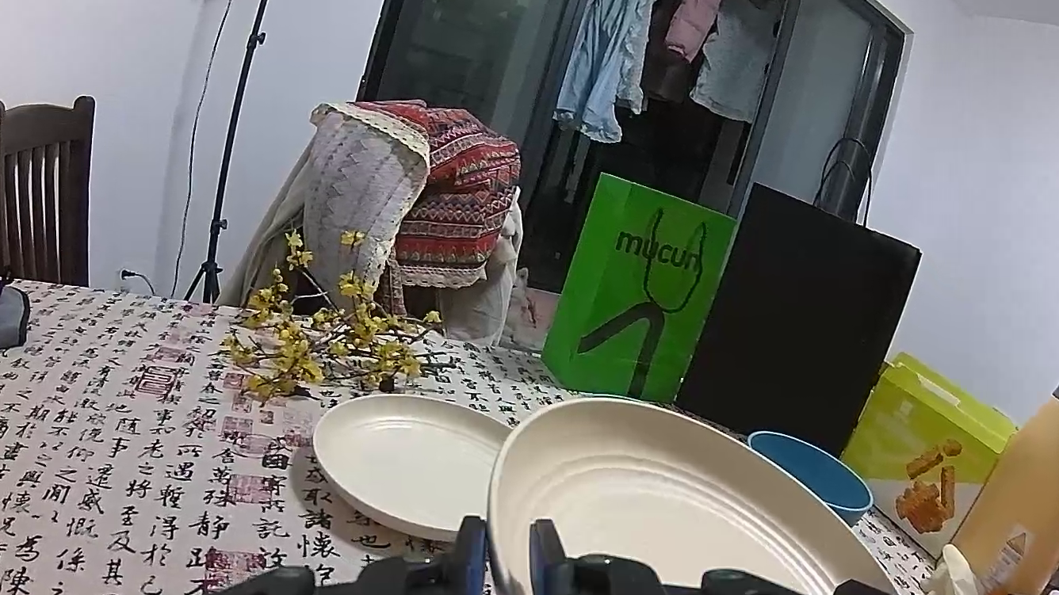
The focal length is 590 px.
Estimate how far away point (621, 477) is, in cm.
23.8
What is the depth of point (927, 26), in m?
2.102
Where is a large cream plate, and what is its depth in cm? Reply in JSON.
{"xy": [675, 516], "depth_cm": 23.5}
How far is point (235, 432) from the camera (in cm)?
47.4
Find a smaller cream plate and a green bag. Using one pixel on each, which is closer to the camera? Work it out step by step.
Smaller cream plate: at (406, 461), depth ≈ 51.3 cm
Green bag: at (636, 303), depth ≈ 75.2 cm
Comparison: 51.3 < 75.2
Closer: smaller cream plate
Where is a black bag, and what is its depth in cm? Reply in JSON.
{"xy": [794, 326], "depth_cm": 74.6}
